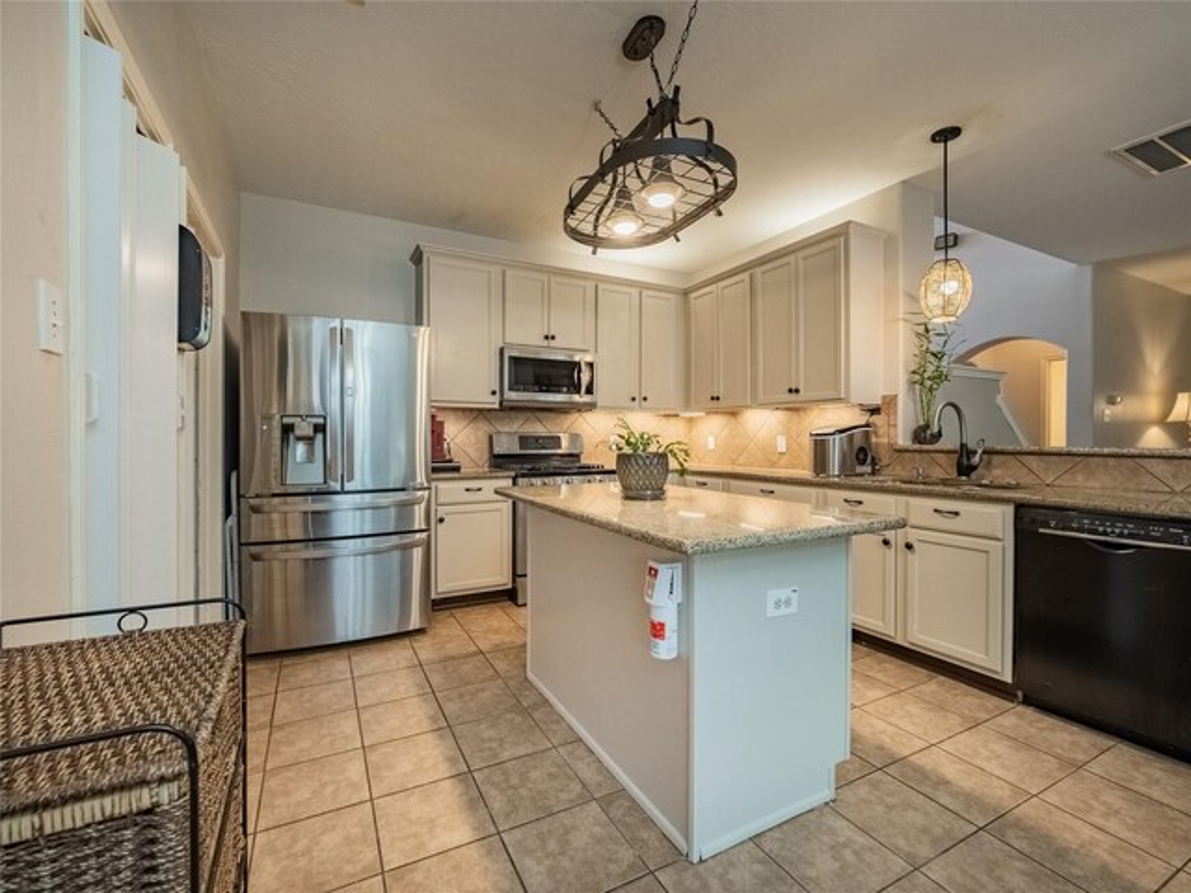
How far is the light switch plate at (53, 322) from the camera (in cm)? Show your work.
Opposite edges: (50, 283), (51, 354)
Real span ≈ 13.2 cm
Span in the image = sqrt((51 - 50)^2 + (354 - 283)^2) = 71 px
Focal length ≈ 530 px
Distance from the camera = focal length * real span / span in the image = 530 * 13.2 / 71 = 98.5 cm
